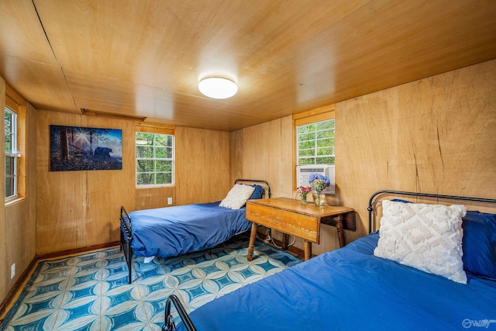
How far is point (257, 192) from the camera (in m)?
3.842
